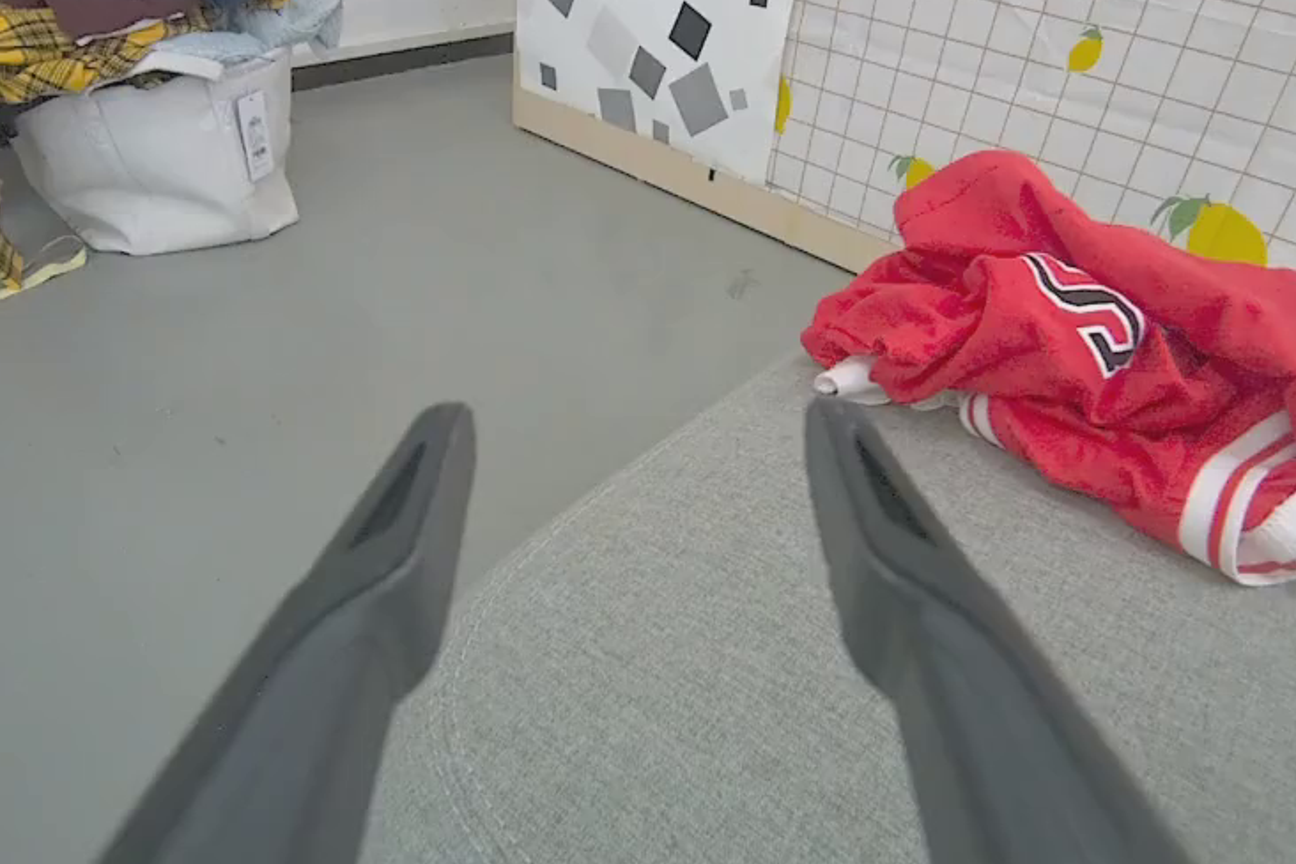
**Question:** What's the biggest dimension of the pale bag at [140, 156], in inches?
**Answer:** That's around 13.4 inches.

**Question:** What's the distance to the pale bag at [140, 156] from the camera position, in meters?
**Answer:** Looks like 1.110 meters.

